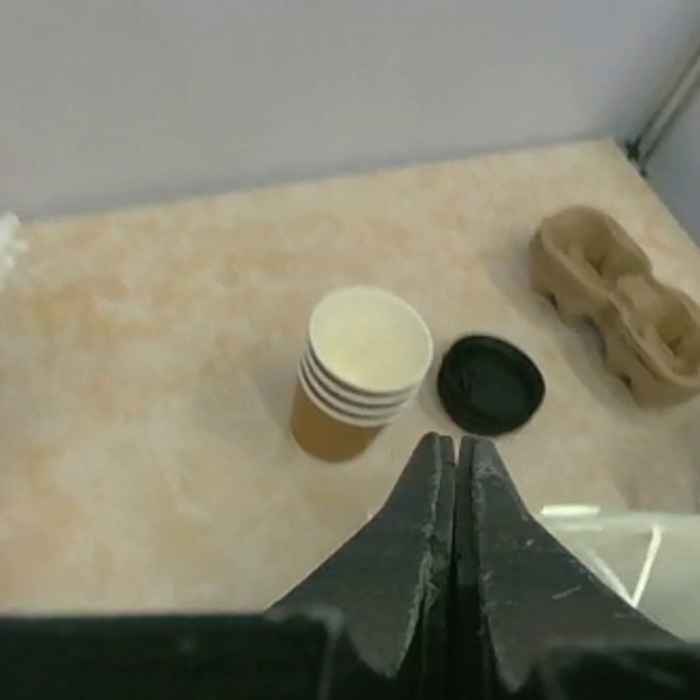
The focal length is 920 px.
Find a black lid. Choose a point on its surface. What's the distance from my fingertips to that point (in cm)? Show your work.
Where the fingertips would meet: at (456, 455), depth ≈ 14.9 cm
Black lid: at (489, 377), depth ≈ 79.4 cm
Ahead = object depth - fingertip depth = 79.4 - 14.9 = 64.5 cm
Right of the fingertips ≈ 2.8 cm
Down from the fingertips ≈ 1.6 cm
Distance = √(ahead² + right² + down²) = √(64.5² + 2.8² + 1.6²) = 64.6 cm
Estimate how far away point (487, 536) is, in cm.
9.8
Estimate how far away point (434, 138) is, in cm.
95.3
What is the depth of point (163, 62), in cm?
69.8
